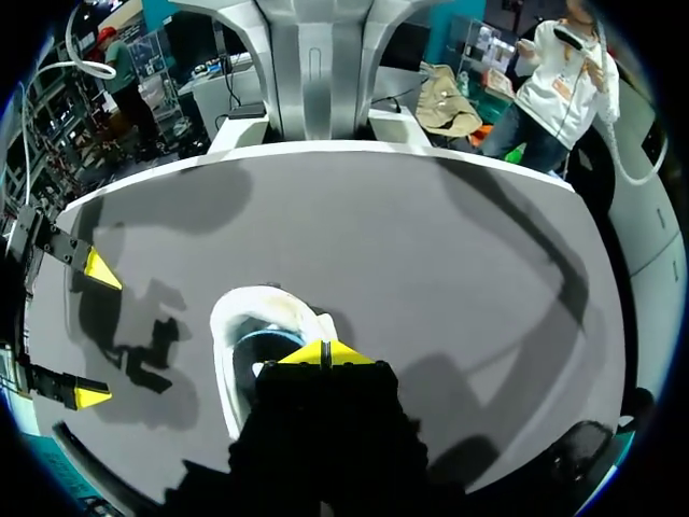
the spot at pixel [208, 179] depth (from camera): 30.4 centimeters
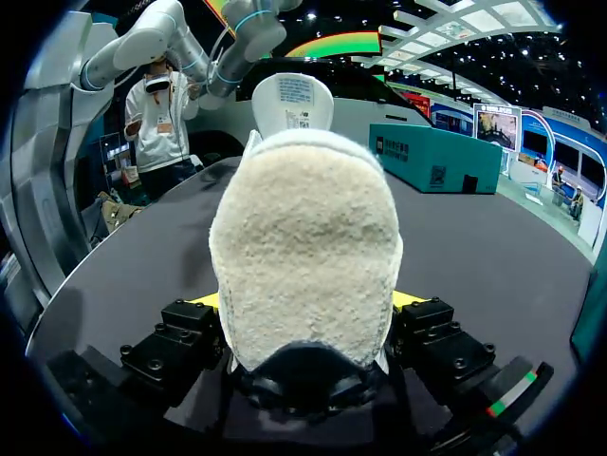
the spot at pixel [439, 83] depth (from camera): 358.2 centimeters
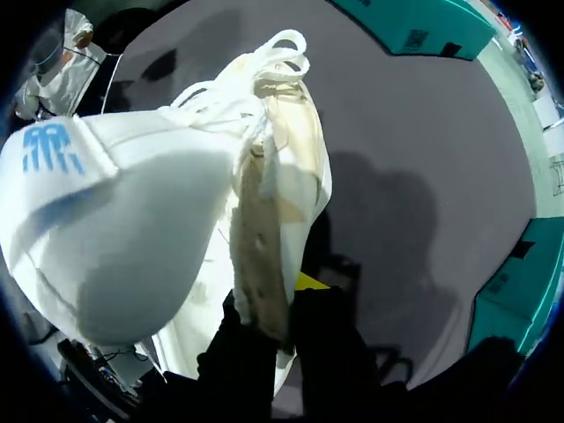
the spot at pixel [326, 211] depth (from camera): 18.6 centimeters
